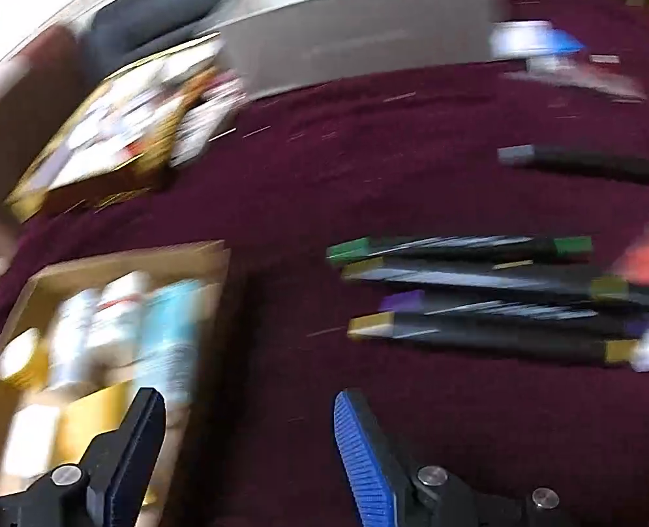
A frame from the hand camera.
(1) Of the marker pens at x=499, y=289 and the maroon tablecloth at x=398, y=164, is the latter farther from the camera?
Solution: Yes
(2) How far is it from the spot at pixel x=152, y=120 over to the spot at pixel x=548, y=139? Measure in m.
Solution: 0.39
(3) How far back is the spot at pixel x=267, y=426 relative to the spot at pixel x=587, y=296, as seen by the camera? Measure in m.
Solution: 0.03
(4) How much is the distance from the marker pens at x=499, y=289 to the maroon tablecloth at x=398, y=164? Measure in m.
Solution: 0.14
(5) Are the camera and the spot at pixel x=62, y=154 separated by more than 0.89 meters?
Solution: No
